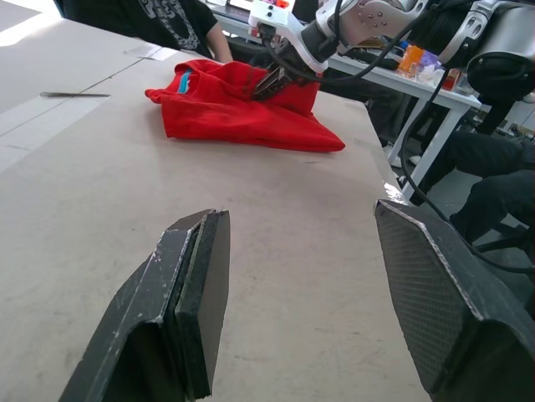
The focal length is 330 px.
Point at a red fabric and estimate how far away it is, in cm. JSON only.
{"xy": [216, 109], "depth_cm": 37.5}
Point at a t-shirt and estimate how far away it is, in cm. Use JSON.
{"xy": [177, 24], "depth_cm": 94.6}
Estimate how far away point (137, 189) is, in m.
0.27
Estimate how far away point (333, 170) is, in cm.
38.4
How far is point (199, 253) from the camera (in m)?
0.07
